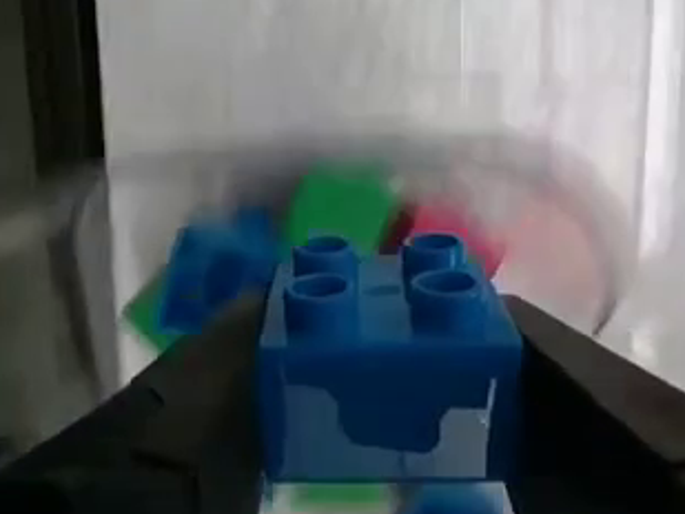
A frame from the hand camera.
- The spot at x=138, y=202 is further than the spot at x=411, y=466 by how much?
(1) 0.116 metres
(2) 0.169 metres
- 2
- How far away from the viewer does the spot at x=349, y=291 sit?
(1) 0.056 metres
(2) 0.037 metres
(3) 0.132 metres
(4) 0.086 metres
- 4
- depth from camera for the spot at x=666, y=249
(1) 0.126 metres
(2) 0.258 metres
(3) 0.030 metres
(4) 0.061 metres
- 2
